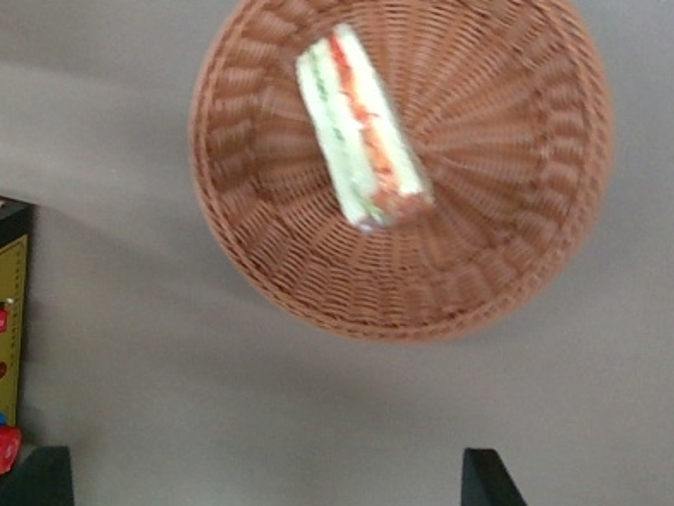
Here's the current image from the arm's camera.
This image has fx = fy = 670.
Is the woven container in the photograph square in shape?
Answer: No, it is round.
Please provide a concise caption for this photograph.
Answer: A sandwich in a round wicker basket
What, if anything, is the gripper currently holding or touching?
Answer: The gripper is not visibly holding or touching any object.
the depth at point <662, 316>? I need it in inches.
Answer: 21.5
